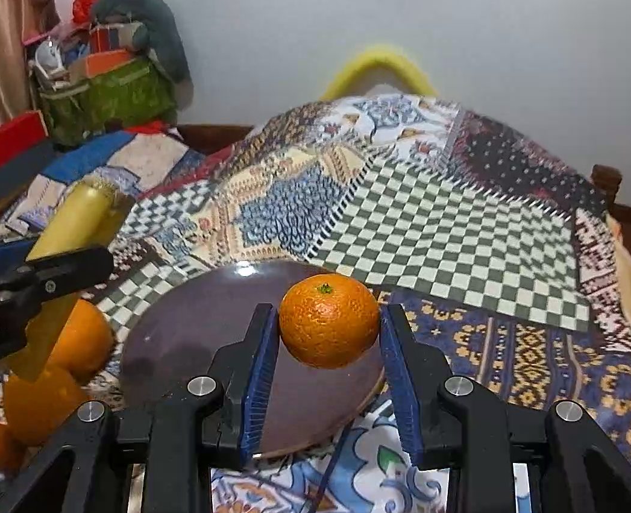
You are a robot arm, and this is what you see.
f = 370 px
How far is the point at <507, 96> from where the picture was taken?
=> approximately 110.5 centimeters
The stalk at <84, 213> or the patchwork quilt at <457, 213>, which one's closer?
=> the stalk
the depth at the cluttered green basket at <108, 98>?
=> approximately 123.7 centimeters
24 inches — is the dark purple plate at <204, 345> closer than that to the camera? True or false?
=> true
